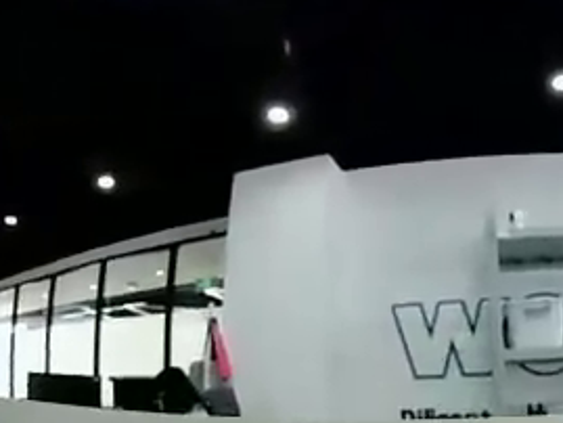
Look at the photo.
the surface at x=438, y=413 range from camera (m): 2.16
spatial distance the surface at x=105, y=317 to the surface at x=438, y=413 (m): 3.55
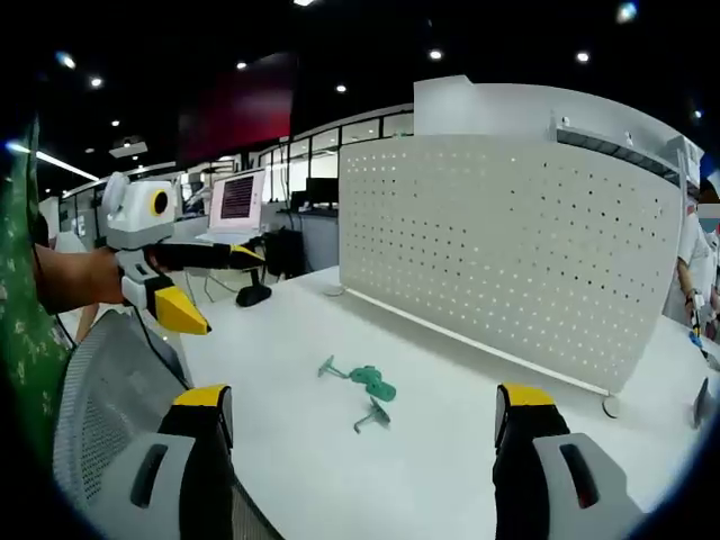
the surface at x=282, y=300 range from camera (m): 0.57
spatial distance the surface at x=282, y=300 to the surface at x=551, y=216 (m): 0.59
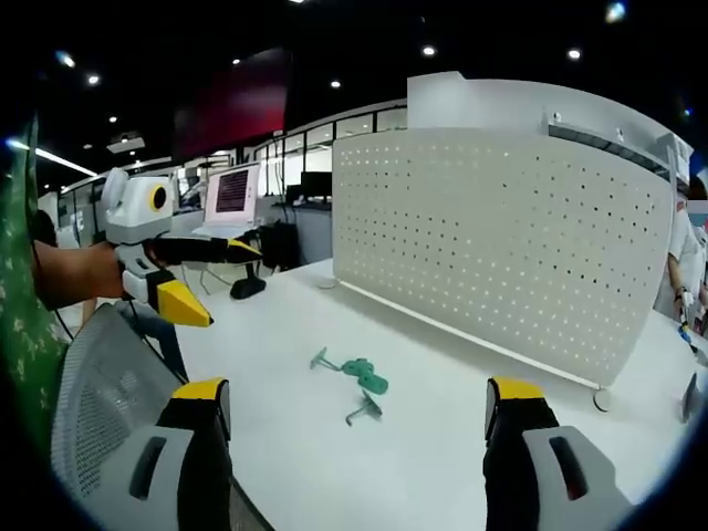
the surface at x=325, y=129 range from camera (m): 4.35
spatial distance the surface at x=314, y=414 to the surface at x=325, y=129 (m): 5.29
